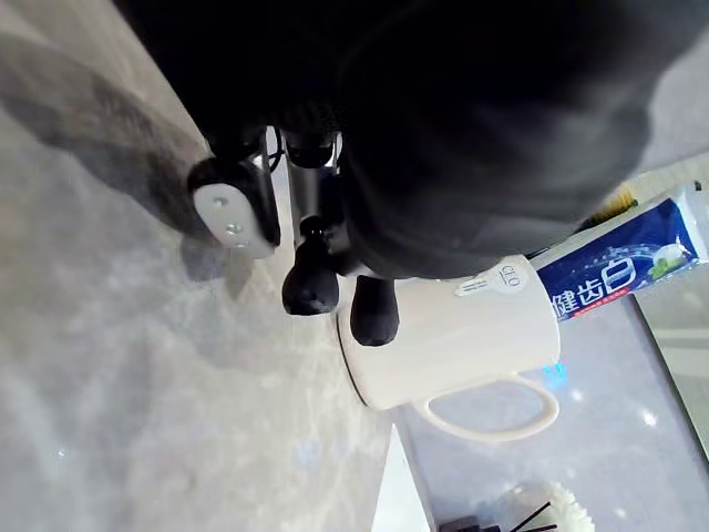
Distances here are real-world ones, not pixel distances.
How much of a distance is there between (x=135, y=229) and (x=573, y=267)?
19.3 cm

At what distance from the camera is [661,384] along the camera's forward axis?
14.41 inches

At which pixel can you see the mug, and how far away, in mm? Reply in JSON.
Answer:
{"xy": [454, 343], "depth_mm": 182}

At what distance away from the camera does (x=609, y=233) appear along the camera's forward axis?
173 mm

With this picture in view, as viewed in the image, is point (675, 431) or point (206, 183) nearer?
point (206, 183)

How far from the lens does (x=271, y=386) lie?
0.106 meters

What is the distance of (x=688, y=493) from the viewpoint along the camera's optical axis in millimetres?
347

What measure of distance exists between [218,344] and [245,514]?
0.128ft

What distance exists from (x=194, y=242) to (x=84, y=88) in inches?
1.51

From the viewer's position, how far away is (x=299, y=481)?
103mm

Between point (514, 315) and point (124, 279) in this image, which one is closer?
point (124, 279)

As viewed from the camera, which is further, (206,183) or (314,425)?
(314,425)

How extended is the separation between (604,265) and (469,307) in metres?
0.070

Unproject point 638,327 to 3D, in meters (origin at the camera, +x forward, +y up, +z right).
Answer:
(0.376, -0.054, 0.309)

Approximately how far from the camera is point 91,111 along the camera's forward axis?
2.75 inches

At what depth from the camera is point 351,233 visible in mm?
65

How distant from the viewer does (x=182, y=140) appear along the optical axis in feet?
0.334

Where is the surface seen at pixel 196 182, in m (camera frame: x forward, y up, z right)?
(0.085, 0.024, -0.042)
